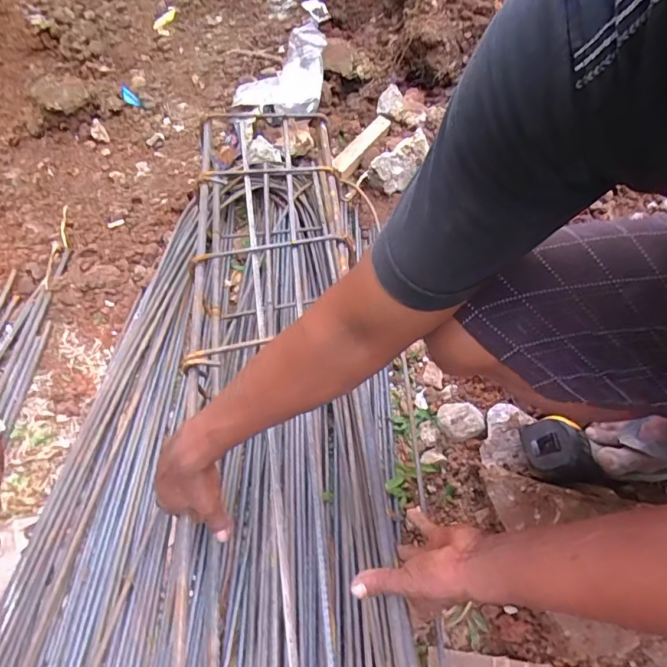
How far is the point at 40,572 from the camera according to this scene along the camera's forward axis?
571mm

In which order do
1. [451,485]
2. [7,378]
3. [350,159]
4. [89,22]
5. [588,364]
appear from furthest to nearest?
1. [89,22]
2. [350,159]
3. [7,378]
4. [451,485]
5. [588,364]

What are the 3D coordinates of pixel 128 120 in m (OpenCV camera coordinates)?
(-0.459, -0.477, 1.025)

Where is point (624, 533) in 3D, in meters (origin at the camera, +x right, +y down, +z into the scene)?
(0.197, 0.136, 0.310)

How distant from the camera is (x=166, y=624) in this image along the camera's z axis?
544 mm

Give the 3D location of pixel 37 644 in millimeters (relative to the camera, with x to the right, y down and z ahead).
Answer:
(-349, 366, 539)

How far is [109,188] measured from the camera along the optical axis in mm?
959

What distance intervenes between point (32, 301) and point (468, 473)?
0.789m

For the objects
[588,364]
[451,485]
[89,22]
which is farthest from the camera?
[89,22]

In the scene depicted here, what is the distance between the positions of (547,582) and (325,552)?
30.9 centimetres

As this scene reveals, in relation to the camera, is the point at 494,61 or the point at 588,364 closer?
the point at 494,61

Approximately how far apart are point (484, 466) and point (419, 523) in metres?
0.173

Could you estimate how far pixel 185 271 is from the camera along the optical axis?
2.574 feet

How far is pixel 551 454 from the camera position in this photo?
1.828 ft

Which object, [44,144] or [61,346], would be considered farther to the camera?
[44,144]

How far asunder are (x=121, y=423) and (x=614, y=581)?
625 mm

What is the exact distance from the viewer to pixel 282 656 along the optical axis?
50.2 centimetres

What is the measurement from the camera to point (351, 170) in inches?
37.50

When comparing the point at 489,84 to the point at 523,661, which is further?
the point at 523,661

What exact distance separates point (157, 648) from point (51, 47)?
1244 millimetres

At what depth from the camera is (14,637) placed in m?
0.535

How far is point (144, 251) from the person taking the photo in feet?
2.855

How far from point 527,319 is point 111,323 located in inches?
27.71
